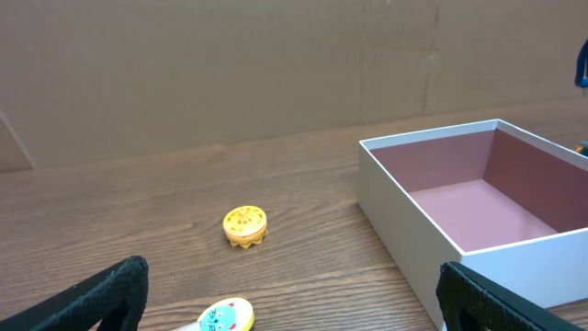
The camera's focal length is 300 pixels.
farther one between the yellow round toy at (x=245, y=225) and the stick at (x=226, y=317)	The yellow round toy
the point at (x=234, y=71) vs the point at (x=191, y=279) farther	The point at (x=234, y=71)
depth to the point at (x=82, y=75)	0.50 metres
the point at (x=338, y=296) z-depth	0.28 metres
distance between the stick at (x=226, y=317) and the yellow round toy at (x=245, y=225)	0.11 metres
